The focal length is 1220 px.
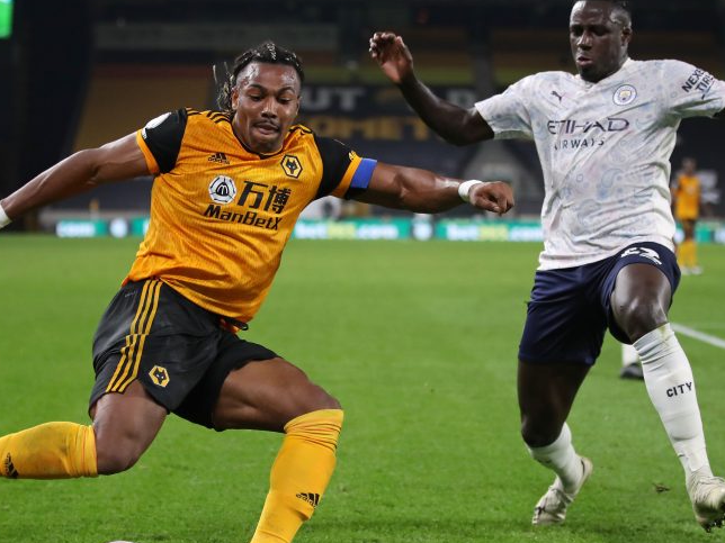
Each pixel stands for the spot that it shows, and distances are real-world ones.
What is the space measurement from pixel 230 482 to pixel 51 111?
40.3m

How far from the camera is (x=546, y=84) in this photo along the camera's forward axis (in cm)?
570

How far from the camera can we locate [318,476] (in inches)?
174

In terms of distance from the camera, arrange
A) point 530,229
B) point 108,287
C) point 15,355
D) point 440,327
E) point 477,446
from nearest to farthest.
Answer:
point 477,446, point 15,355, point 440,327, point 108,287, point 530,229

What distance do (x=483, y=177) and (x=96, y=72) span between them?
53.9ft

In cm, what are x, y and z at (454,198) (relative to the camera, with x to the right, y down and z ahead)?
(36, -29, 480)

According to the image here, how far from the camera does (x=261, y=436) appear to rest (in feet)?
25.5

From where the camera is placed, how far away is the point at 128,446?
13.6ft

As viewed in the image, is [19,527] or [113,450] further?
[19,527]

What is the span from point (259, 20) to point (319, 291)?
1240 inches

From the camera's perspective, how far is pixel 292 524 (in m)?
4.37

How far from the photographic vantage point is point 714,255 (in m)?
31.4

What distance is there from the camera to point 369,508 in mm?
5806

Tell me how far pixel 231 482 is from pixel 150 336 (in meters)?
2.14

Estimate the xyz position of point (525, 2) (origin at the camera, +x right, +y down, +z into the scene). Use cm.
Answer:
(623, -1030, 4712)

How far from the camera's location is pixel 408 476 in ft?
21.6

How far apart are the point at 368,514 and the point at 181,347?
1655mm

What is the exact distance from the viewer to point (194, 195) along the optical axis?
4.57 m

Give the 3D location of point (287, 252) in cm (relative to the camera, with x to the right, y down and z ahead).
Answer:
(-184, -47, 3012)

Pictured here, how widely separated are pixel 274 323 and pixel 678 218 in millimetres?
14191

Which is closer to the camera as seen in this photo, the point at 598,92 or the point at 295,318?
the point at 598,92

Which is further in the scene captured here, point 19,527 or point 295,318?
point 295,318

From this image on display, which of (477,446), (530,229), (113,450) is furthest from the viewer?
(530,229)
